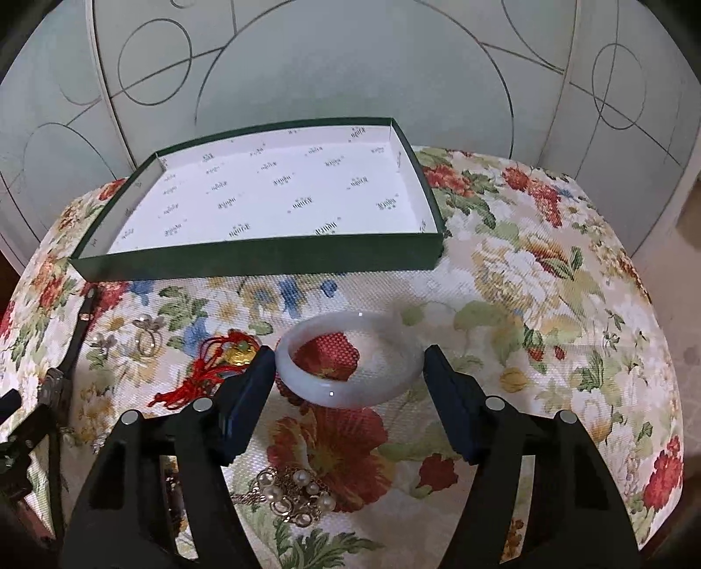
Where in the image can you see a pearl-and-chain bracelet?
(294, 495)

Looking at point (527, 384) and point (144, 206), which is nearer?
point (527, 384)

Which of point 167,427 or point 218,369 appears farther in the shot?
point 218,369

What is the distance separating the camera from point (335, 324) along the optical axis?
0.151 meters

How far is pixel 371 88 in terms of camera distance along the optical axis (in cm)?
28.3

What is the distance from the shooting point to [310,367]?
0.141 meters

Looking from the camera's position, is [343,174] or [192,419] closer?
[192,419]

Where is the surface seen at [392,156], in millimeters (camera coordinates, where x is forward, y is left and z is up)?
(277, -47, 141)

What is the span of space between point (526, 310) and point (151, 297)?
0.912 ft

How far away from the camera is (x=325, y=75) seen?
269mm

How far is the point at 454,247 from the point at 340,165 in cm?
15.0

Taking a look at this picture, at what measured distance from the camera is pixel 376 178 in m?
0.249

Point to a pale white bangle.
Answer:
[333,392]

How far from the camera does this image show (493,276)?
0.178 m

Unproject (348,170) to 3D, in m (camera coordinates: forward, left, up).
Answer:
(0.258, 0.002, 0.114)

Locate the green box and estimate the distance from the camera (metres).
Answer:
(263, 261), 0.166 metres

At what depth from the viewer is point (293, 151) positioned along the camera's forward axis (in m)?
0.290

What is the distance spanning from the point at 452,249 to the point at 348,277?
8.3 centimetres

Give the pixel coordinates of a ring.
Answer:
(147, 339)

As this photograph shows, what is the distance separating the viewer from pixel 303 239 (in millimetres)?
152

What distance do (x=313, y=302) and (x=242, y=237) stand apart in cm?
8.8
